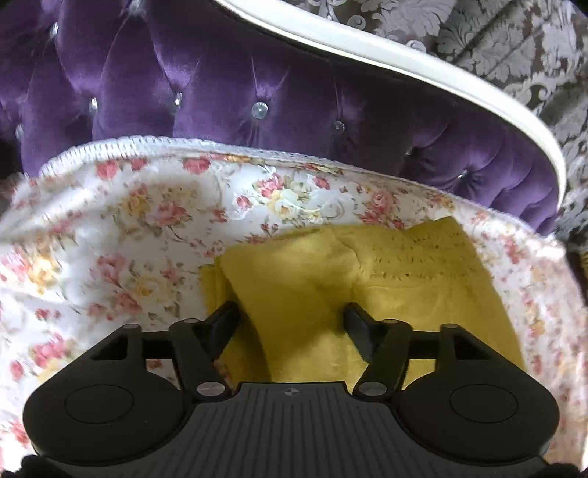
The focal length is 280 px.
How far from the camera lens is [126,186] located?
191 mm

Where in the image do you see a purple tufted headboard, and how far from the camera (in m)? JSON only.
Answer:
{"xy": [257, 85], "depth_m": 0.245}

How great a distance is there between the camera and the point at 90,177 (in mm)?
185

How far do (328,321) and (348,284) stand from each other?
0.090ft

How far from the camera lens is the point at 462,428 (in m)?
0.04

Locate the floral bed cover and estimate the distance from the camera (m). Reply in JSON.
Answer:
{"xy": [154, 220], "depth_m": 0.184}

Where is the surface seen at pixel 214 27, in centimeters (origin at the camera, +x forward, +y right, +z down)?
(20.0, -7.5, -21.5)

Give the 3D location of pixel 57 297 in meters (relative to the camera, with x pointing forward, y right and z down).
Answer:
(0.122, -0.145, 0.032)

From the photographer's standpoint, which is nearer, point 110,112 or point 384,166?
point 110,112

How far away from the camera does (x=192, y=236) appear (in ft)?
0.61

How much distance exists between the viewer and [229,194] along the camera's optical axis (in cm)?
21.5

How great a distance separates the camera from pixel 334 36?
0.756 ft

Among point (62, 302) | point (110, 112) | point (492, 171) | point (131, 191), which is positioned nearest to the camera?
point (62, 302)

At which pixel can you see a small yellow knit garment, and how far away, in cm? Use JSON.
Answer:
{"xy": [367, 290], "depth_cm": 15.3}

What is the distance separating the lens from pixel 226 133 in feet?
0.88

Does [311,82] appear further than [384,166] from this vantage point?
No

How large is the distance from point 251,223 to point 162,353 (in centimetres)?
13.5

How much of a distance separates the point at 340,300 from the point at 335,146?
20.3 centimetres

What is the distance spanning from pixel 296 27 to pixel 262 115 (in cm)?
10.8

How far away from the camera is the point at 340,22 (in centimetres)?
24.7
